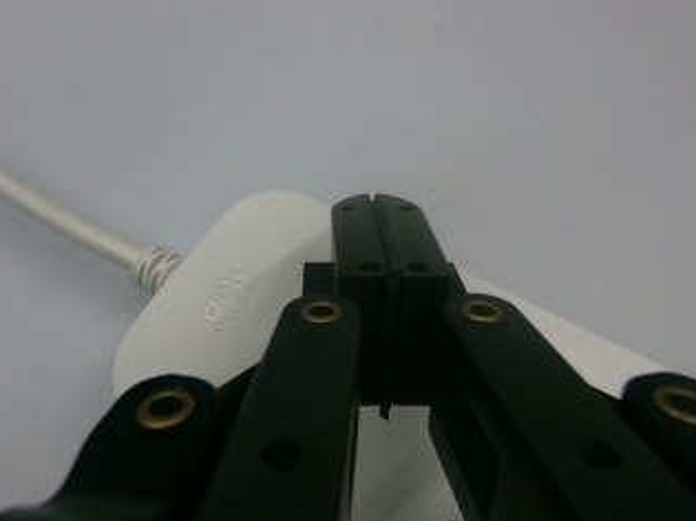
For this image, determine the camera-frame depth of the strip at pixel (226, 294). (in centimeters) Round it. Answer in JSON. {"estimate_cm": 11}
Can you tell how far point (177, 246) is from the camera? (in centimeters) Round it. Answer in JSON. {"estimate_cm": 16}
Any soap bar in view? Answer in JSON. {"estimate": false}
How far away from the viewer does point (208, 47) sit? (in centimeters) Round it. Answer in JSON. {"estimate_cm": 21}
